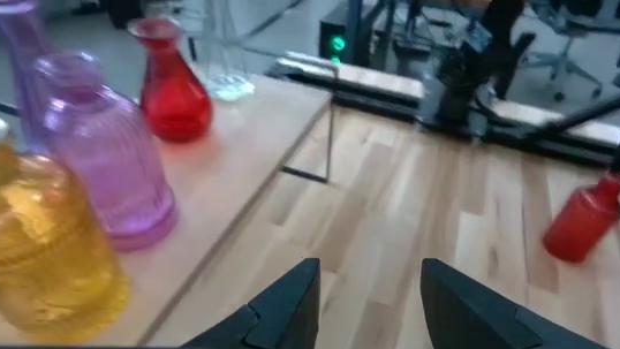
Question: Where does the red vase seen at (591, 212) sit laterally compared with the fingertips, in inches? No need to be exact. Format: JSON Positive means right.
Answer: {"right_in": 11}

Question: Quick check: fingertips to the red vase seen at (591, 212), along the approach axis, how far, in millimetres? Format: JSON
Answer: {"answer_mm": 323}

